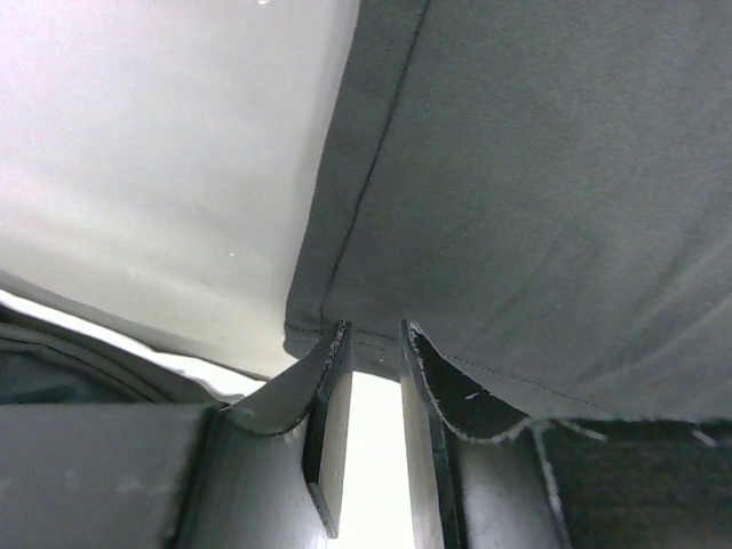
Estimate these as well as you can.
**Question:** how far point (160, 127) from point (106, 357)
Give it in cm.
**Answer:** 11.7

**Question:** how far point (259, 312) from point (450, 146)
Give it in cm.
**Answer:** 10.5

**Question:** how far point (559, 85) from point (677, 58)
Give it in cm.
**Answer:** 2.2

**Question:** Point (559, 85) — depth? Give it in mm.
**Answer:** 95

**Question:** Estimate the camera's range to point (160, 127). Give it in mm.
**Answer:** 127

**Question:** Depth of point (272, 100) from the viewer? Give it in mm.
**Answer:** 114

